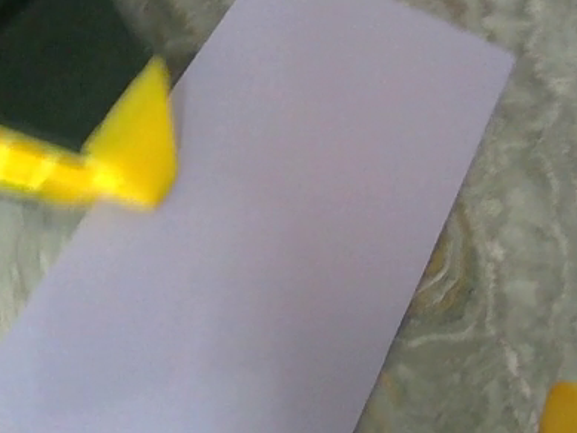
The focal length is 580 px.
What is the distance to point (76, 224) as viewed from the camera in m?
0.209

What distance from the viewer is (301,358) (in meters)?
0.183

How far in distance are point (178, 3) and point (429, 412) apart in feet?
0.605

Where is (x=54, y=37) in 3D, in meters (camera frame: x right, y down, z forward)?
(-0.056, -0.043, 0.135)

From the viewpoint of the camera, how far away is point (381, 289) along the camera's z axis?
18.7 cm

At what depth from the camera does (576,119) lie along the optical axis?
0.199m

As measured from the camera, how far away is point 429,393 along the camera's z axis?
0.175m

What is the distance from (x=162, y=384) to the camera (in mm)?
185

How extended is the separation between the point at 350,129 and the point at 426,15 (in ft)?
0.187

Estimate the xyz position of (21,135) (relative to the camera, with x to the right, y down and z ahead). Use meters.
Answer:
(-0.061, -0.018, 0.129)

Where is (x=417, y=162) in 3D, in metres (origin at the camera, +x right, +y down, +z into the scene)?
(0.044, -0.019, 0.201)

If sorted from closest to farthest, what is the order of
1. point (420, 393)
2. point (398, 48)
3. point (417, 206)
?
1. point (420, 393)
2. point (417, 206)
3. point (398, 48)

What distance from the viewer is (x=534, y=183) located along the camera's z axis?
0.634ft

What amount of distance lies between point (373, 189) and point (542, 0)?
0.326 ft

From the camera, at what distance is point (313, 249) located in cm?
19.5

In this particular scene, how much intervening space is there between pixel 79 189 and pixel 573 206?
0.500 feet

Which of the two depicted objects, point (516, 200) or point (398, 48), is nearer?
point (516, 200)

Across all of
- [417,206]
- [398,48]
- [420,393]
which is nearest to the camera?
[420,393]

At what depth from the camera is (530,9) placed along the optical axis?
217 millimetres

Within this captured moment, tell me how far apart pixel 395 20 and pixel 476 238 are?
92 millimetres

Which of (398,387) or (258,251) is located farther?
(258,251)

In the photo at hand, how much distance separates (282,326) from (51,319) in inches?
3.18
